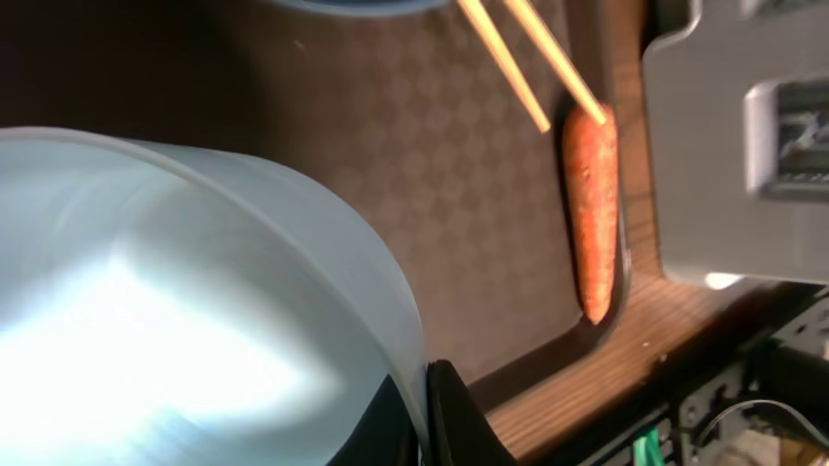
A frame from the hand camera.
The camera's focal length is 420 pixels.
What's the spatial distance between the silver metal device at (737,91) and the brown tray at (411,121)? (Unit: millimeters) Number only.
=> 179
